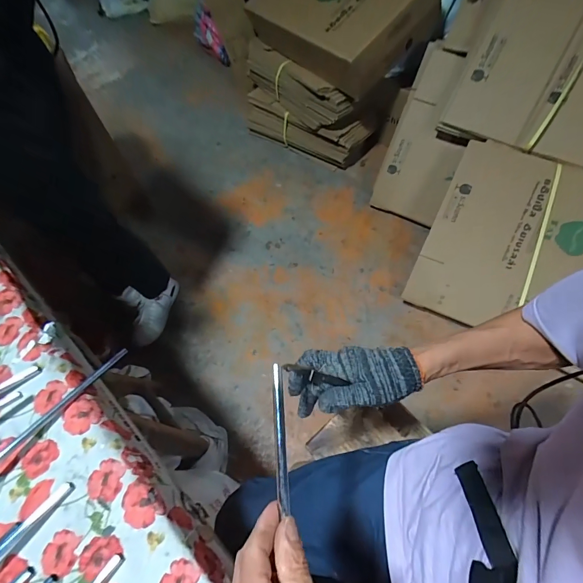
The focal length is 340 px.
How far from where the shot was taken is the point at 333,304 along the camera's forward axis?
130.4cm

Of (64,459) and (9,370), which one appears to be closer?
(64,459)

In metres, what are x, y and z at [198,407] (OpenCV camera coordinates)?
(-0.312, 0.386, 1.144)

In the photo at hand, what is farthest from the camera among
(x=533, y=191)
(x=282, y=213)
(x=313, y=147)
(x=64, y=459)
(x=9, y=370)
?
(x=313, y=147)

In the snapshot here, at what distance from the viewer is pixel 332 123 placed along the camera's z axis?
1507mm

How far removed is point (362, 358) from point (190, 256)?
4.044 feet

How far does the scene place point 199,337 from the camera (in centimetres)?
126.3

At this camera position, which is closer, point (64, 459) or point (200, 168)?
point (64, 459)

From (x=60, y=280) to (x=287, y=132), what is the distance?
121.0 centimetres

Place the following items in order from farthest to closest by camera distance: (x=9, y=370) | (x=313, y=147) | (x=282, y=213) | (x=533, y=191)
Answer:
(x=313, y=147) → (x=282, y=213) → (x=533, y=191) → (x=9, y=370)

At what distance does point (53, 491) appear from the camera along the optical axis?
0.378 m

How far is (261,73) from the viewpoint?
5.272 feet

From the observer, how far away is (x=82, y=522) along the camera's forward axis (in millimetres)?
363

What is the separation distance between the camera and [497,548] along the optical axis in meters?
0.331

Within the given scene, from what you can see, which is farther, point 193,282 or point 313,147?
point 313,147

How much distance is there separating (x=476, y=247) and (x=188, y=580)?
1240mm

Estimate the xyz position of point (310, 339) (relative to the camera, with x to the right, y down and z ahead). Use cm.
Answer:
(6.9, 17.4, 125.2)

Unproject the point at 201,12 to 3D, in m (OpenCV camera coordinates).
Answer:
(-0.532, -1.656, 2.031)

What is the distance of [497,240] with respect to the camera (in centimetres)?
120.4

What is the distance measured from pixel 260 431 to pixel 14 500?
2.583ft

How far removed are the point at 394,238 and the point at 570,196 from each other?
0.603m

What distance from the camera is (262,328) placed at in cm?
127.5

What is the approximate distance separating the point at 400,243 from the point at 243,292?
0.702m
